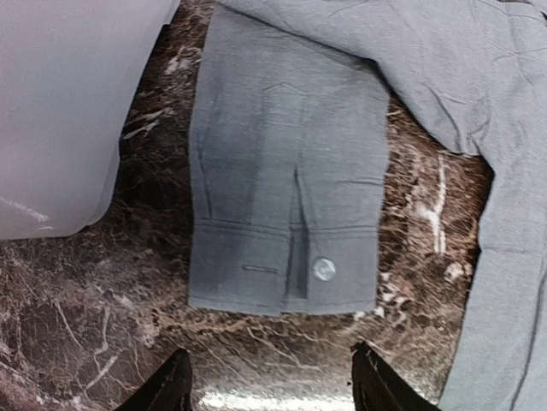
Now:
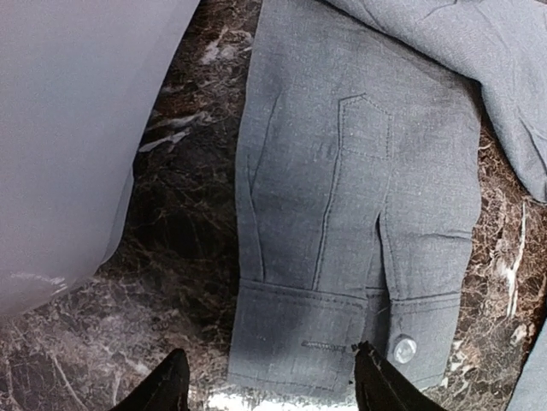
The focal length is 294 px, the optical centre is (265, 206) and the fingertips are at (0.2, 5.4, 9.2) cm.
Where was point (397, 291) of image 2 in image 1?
[314, 223]
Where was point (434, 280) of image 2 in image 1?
[347, 215]
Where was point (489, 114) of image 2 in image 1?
[390, 85]
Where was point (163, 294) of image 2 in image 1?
[141, 238]
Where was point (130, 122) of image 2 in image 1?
[116, 113]
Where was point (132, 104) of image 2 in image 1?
[115, 102]
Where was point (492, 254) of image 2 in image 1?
[409, 198]
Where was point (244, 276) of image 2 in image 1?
[196, 216]
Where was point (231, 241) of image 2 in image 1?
[188, 195]
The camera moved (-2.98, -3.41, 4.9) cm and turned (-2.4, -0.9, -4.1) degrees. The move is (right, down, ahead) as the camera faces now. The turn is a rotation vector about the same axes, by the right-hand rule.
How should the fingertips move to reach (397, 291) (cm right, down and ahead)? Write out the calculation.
Same point in image 1: (314, 223)
Lens distortion: too large to triangulate
Depth by eye ≈ 12.7 cm
Right of the camera ≈ 6.3 cm
Down from the camera ≈ 4.1 cm
Offset = (right, down, depth) − fingertips = (6.3, 4.1, 12.7) − (0.2, 5.4, 9.2) = (6.1, -1.3, 3.5) cm
Between the fingers? no
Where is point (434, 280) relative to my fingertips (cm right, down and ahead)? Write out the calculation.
Same point in image 1: (347, 215)
Lens distortion: too large to triangulate
Depth by eye ≈ 12.7 cm
Right of the camera ≈ 8.4 cm
Down from the camera ≈ 3.7 cm
Offset = (right, down, depth) − fingertips = (8.4, 3.7, 12.7) − (0.2, 5.4, 9.2) = (8.2, -1.7, 3.5) cm
Between the fingers? no
